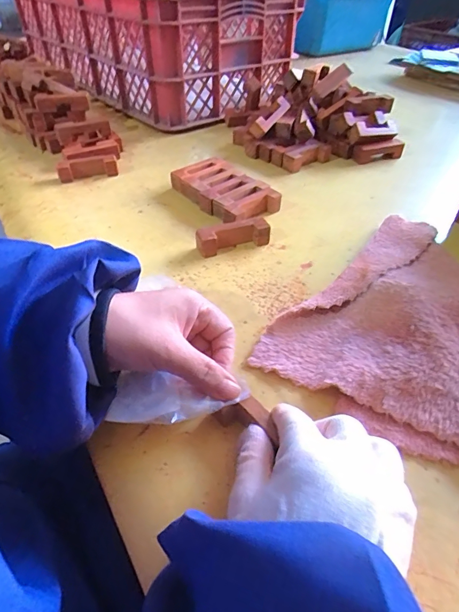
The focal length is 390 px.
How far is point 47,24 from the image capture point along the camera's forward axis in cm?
81.6

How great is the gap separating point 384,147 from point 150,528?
1.877 feet

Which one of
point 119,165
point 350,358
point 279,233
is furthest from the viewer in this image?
point 119,165

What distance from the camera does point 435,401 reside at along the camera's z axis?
25.8 cm

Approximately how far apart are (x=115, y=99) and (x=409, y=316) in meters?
0.698

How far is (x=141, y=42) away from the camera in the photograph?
0.604 metres

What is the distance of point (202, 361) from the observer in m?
0.246

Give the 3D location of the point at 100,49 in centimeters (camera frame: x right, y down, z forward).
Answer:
(-23.1, -45.9, 69.9)

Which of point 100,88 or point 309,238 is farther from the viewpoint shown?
point 100,88

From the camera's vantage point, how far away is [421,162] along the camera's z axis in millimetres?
602

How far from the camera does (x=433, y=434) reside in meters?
0.249

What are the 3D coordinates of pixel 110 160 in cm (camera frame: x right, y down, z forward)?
(-16.4, -20.1, 53.9)

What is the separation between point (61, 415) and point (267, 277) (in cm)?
22.9

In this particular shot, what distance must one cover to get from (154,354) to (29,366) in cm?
6.8

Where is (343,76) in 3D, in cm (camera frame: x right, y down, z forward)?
(17.7, -35.6, 60.5)

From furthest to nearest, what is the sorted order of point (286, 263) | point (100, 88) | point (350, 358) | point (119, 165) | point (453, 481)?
point (100, 88) > point (119, 165) > point (286, 263) > point (350, 358) > point (453, 481)

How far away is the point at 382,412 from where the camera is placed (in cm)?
26.0

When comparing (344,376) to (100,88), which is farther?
(100,88)

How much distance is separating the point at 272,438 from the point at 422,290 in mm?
184

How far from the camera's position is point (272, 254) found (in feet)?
1.361

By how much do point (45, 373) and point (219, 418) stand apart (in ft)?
0.382

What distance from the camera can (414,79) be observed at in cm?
92.7
